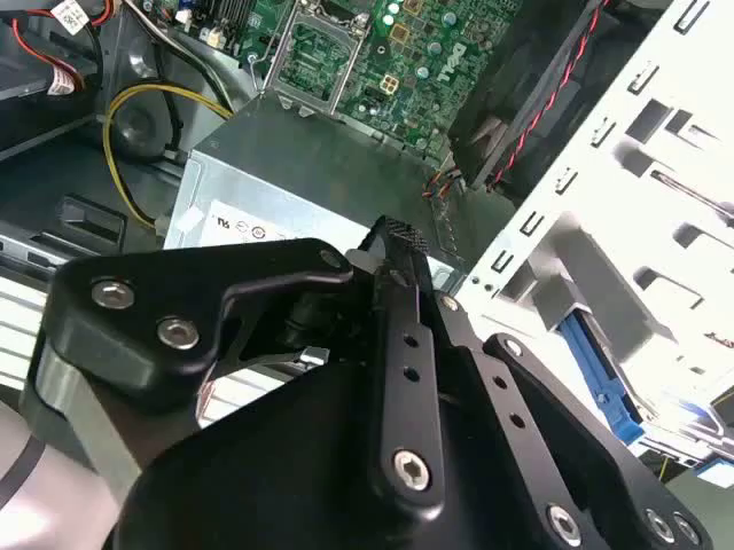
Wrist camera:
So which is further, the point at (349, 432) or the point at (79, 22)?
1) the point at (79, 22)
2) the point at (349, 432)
1)
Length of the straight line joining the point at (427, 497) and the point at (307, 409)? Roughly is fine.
1 inch
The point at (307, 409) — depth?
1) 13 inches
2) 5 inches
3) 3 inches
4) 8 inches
3)
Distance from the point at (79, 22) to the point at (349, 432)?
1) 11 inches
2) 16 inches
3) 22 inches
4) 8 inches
1)
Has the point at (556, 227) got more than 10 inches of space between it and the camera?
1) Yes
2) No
1)
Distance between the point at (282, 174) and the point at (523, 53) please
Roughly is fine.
5 inches
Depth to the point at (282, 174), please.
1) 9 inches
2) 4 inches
1)
